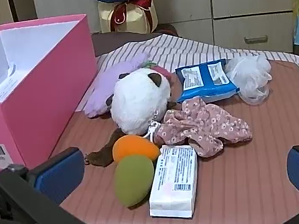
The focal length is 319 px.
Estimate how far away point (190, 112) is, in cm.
38.4
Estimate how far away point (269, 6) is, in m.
1.249
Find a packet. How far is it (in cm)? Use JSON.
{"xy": [205, 80], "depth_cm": 46.5}
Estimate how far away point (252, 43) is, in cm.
132.4
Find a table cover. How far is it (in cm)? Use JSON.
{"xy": [247, 186], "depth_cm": 31.5}
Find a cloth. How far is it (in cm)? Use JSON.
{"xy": [205, 126], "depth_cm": 35.9}
